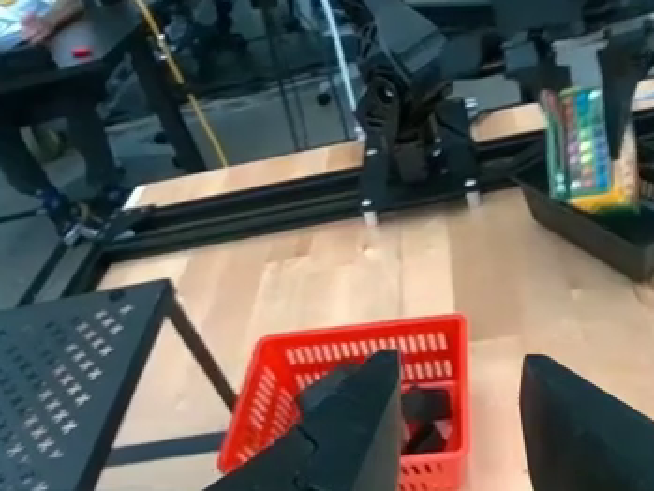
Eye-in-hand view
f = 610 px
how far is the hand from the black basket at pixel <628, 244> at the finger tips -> 375 mm
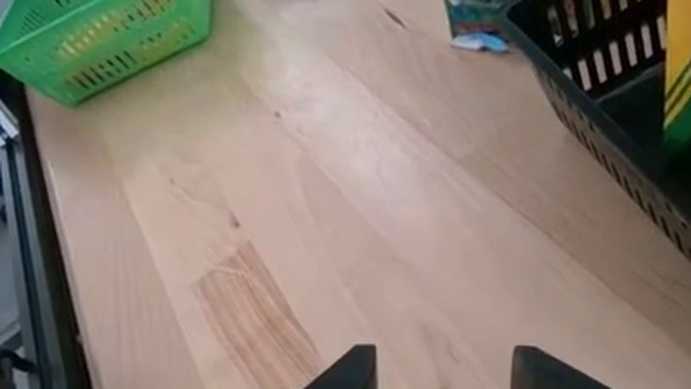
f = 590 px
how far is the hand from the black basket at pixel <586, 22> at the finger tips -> 172 mm
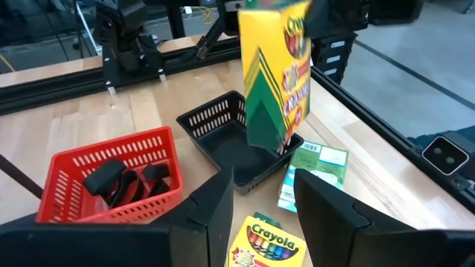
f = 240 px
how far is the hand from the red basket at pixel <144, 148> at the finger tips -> 273 mm
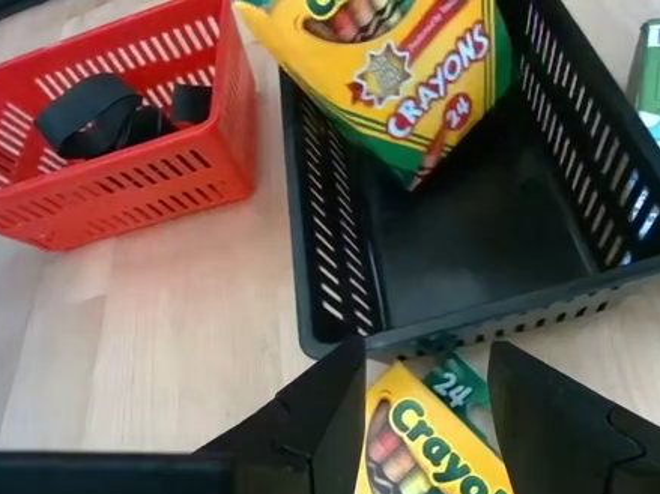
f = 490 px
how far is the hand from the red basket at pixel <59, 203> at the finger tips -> 201 mm
